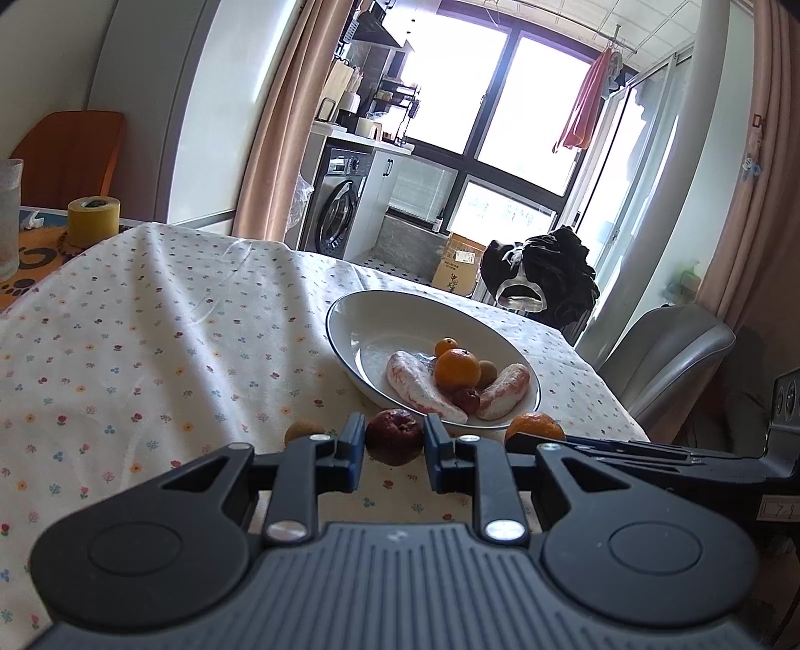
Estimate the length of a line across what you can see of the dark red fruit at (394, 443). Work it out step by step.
Actual size ≈ 2.2 cm
Edge pixels: (394, 409), (394, 466)
Apparent size = 466 - 409 = 57 px
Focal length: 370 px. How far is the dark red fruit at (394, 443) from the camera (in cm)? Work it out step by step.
Depth = focal length · actual size / apparent size = 370 · 2.2 / 57 = 14.3 cm
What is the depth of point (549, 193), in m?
2.500
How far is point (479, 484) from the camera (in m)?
0.075
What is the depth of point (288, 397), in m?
0.269
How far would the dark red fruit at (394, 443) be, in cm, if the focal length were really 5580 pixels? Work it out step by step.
Depth = focal length · actual size / apparent size = 5580 · 2.2 / 57 = 215.4 cm
